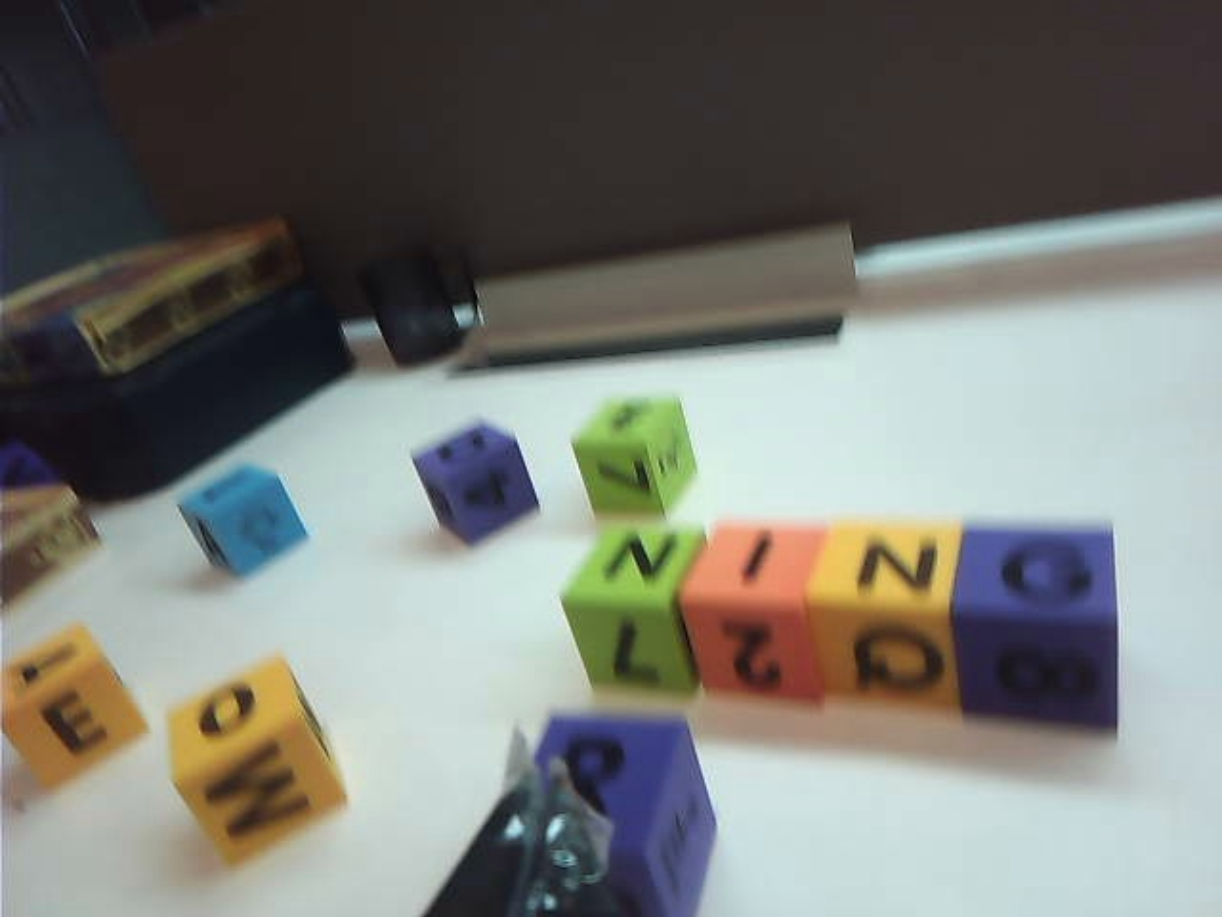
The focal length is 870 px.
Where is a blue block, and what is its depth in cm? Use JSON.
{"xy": [243, 520], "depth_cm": 56.2}
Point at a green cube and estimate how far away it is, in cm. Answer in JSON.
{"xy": [634, 453], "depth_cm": 48.3}
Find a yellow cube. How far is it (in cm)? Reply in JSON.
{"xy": [256, 774], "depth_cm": 34.6}
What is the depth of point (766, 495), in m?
0.491
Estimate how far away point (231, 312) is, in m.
0.877
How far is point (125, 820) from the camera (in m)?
0.396
